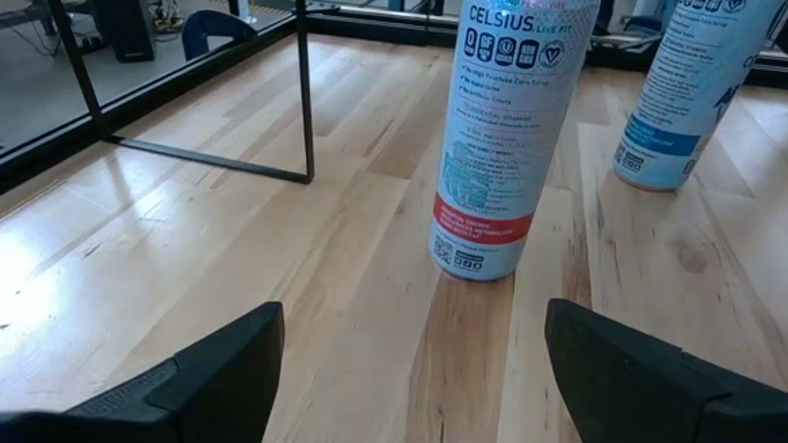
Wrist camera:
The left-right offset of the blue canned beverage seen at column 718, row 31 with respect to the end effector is 0.21 metres right.
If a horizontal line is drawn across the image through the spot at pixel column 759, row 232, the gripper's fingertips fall below it.
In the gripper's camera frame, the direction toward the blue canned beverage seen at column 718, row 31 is up.
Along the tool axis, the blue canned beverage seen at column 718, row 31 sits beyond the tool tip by 0.21 metres.
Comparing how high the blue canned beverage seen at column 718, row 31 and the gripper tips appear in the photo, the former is higher.
